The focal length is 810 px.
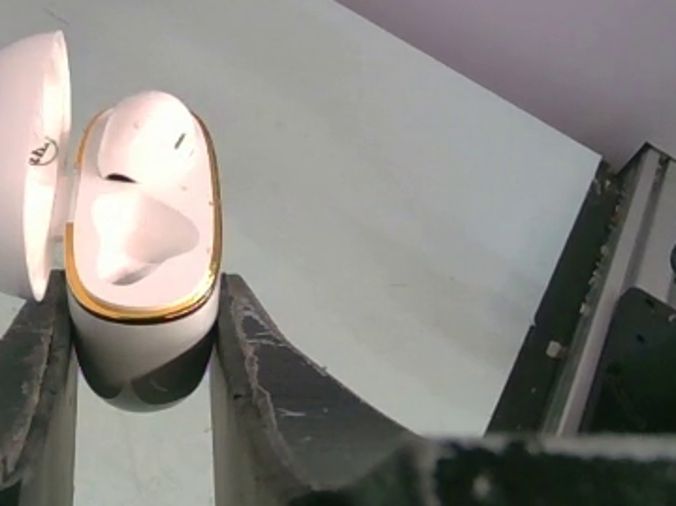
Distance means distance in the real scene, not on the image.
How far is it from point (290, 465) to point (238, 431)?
0.088 feet

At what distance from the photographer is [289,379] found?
9.6 cm

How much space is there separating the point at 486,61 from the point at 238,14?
0.242 m

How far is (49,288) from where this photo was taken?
116 mm

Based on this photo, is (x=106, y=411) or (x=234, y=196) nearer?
(x=106, y=411)

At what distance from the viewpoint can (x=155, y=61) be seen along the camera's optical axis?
0.565 m

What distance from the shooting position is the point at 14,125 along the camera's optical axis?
105 mm

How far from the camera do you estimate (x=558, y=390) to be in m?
0.510

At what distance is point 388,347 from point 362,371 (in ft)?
0.089

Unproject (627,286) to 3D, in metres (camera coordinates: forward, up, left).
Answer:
(0.600, -0.021, -0.189)

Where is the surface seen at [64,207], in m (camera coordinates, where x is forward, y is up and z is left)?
(0.117, 0.007, 0.041)

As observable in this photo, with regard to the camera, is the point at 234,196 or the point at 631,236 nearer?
the point at 234,196

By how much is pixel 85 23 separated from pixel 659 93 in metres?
0.477

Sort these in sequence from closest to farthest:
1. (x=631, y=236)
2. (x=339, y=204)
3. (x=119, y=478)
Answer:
(x=119, y=478) → (x=339, y=204) → (x=631, y=236)

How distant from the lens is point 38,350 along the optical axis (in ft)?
0.324

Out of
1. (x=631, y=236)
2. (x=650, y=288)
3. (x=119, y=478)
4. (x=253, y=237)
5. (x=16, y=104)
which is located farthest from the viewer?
(x=631, y=236)

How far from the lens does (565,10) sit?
0.720m

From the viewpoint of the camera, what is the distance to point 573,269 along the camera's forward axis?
59.9cm

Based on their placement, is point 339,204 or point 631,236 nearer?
point 339,204

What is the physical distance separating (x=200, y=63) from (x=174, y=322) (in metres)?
0.510

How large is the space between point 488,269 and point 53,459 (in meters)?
0.486

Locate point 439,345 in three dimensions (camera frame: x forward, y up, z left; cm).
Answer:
(49.1, -5.2, -5.4)

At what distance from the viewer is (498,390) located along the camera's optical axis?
0.486 m
